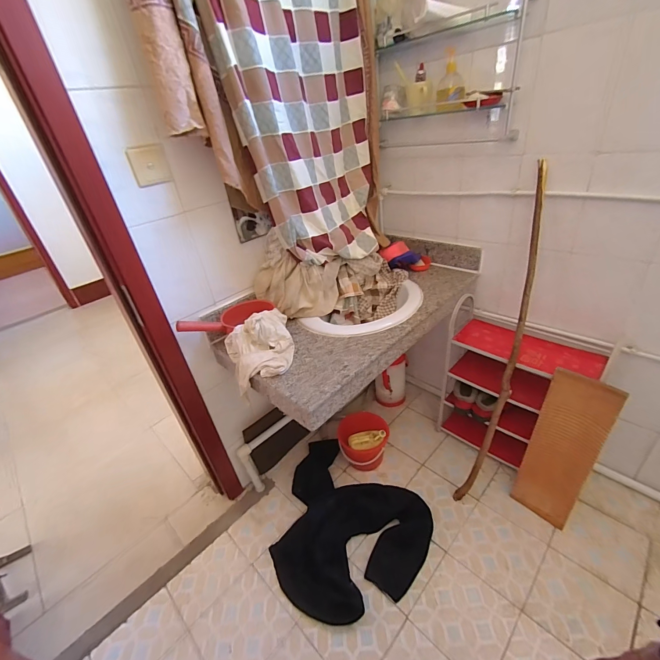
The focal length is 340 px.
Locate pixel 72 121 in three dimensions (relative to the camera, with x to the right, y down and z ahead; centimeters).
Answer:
(-55.9, -45.4, 73.6)

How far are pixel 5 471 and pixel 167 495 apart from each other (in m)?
0.989

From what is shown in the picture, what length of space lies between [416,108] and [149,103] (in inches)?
32.92

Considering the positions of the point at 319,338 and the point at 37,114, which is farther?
the point at 319,338

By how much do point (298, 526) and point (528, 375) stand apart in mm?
978

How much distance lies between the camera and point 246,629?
1.064 m

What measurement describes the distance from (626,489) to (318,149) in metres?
1.658

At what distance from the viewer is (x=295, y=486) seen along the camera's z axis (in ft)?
4.664

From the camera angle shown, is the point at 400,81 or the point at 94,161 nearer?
the point at 94,161

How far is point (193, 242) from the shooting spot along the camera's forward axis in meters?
1.010

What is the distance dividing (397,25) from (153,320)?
120.2cm

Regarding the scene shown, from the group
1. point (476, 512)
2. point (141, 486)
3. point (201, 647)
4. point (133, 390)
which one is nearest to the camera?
point (201, 647)

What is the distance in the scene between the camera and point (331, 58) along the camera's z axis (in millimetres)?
1048

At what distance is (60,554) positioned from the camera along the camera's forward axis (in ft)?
4.375

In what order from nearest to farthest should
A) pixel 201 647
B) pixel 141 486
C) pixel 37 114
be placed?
pixel 37 114 < pixel 201 647 < pixel 141 486

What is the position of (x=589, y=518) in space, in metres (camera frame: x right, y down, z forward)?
(0.920, 0.670, 1.200)

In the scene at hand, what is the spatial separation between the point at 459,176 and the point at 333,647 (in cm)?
158.9

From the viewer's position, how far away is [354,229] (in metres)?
1.252

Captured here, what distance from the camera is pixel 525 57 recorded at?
93.6cm

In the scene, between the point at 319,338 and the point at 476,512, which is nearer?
the point at 319,338

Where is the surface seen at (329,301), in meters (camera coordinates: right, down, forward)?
(-0.002, -0.103, 1.210)

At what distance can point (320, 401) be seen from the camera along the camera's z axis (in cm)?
86.1

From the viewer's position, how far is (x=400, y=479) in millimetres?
1417
